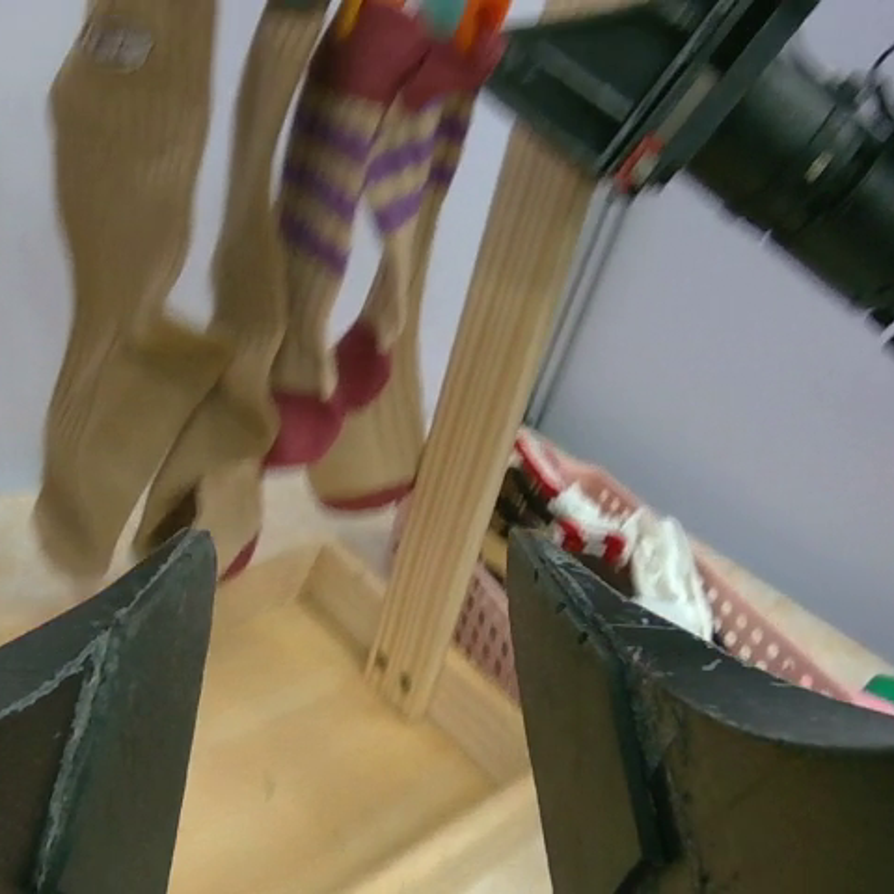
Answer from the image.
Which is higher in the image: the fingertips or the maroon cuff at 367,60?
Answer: the maroon cuff at 367,60
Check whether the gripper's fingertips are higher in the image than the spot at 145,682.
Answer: yes
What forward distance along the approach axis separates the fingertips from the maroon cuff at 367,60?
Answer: 0.213 m
